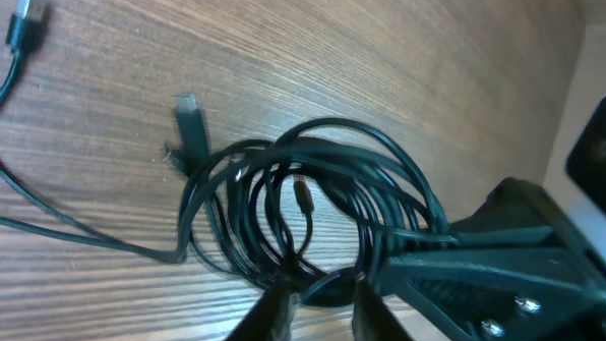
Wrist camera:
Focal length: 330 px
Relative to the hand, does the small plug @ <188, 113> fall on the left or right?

left

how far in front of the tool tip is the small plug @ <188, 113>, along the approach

15.7 centimeters

